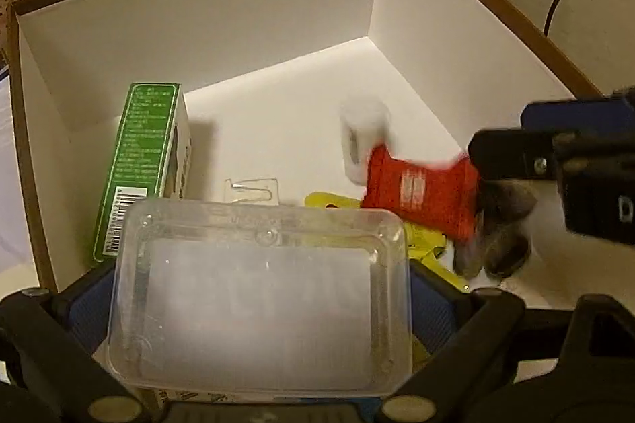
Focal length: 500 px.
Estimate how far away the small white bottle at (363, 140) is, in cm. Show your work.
Actual size ~ 2.8 cm
Edge pixels: (342, 142), (388, 138)
Size in pixels = sqrt((388 - 342)**2 + (142 - 138)**2) = 46 px
Distance from the camera = focal length * actual size / size in pixels = 500 * 2.8 / 46 = 30.4 cm
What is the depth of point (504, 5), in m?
0.24
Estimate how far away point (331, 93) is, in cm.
35.4
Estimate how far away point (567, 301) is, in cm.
24.7
